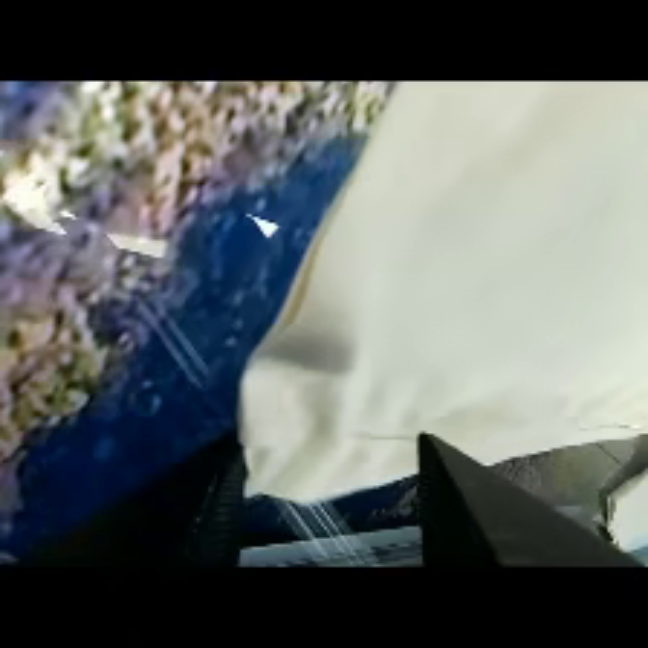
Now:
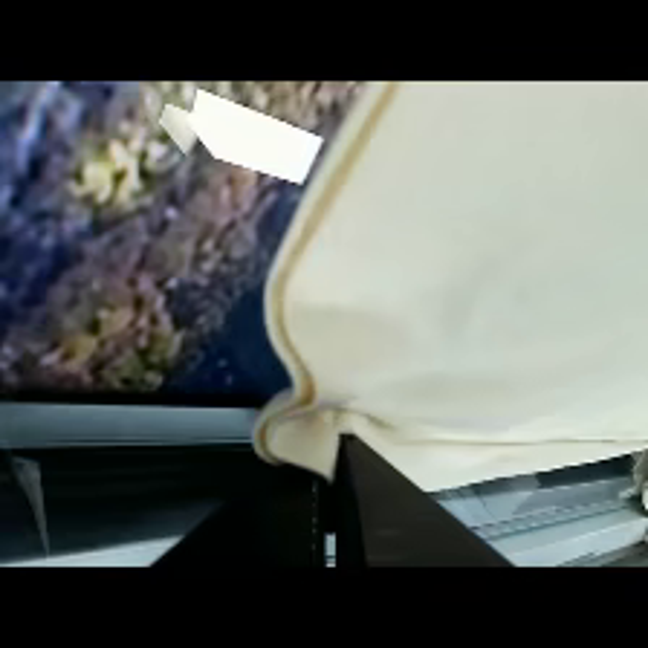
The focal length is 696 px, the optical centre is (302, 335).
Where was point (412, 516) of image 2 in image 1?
on the gripper
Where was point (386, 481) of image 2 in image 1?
on the gripper
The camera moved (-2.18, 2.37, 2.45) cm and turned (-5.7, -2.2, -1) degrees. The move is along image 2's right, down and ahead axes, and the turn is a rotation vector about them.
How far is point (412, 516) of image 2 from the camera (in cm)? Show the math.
Match in image 1: it moves with the camera, so can't triangulate
Depth by eye ≈ 12.8 cm
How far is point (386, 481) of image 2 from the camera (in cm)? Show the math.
Match in image 1: it moves with the camera, so can't triangulate
Depth by eye ≈ 14.1 cm
